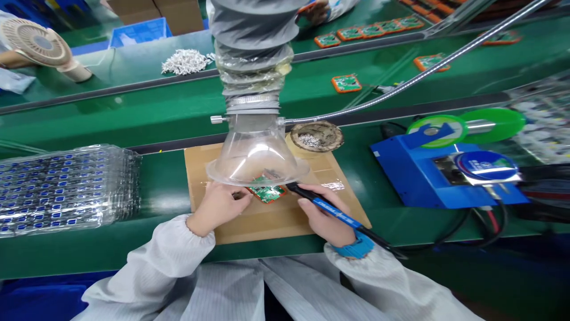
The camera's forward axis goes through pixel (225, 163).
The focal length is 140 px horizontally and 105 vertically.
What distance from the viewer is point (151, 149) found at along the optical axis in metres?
0.406

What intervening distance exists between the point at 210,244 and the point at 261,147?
0.236 metres

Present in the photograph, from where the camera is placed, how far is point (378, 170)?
33.2 cm

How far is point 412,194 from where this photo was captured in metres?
0.284

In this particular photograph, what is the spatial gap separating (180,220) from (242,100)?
29.0 cm

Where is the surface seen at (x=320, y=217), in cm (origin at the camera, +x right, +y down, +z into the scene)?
(15.8, 12.0, 23.6)

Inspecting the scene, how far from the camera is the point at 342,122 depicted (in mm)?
439

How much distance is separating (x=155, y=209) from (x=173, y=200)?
81 mm

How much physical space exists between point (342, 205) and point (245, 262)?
26.2cm

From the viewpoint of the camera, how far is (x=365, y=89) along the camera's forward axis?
0.414 metres

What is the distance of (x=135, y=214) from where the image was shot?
0.348 m

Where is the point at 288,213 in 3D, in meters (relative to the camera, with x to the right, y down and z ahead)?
(0.137, 0.144, 0.307)

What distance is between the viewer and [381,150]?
0.321 meters

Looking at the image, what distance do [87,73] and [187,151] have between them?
656mm

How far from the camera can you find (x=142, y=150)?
15.87 inches

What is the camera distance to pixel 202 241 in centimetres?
24.0

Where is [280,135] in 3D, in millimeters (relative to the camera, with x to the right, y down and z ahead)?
(87, -59, 226)
